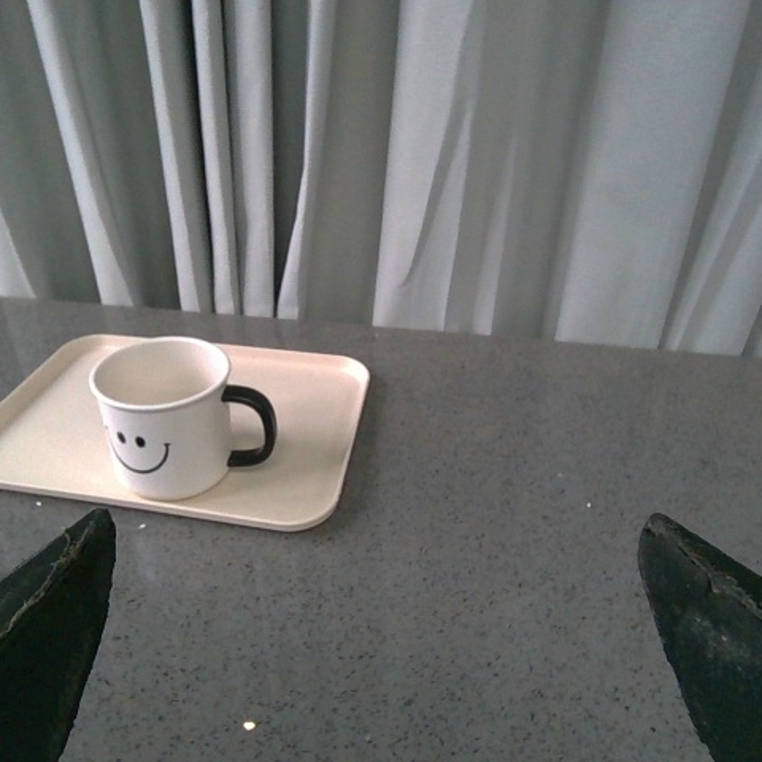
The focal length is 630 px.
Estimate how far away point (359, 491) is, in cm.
46.2
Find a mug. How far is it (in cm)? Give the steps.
Location: (161, 389)
Edges: (160, 338), (209, 486)
Size in pixels = sqrt((209 - 160)^2 + (486 - 338)^2) = 156 px
Physical size ≈ 11.6 cm
Depth = focal length * physical size / size in pixels = 630 * 11.6 / 156 = 46.8 cm
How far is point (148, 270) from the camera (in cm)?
73.5
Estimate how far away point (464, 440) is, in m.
0.515
